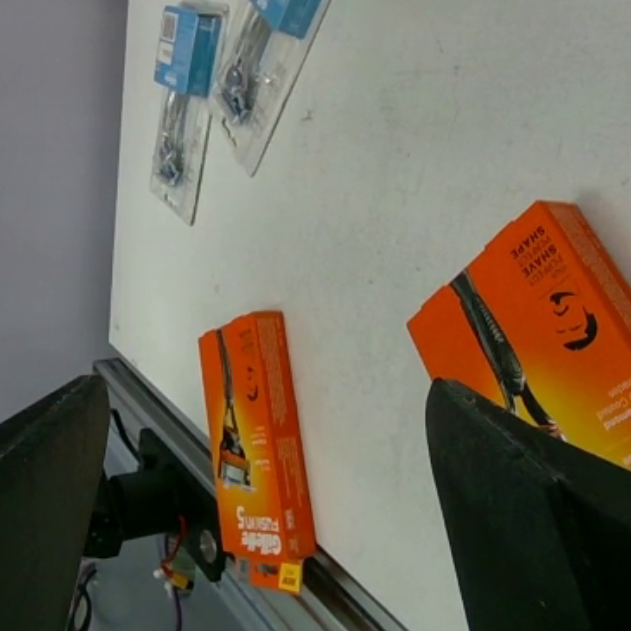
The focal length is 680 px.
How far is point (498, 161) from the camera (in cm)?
33.1
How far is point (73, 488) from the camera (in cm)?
12.2
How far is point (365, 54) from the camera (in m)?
0.418
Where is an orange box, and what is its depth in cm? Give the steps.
Pixel: (265, 516)
Opposite edges: (237, 319), (276, 587)
Apparent size = sqrt((276 - 237)**2 + (587 - 319)**2) = 271 px
True size ~ 19.6 cm
Depth = focal length * true size / apparent size = 680 * 19.6 / 271 = 49.2 cm
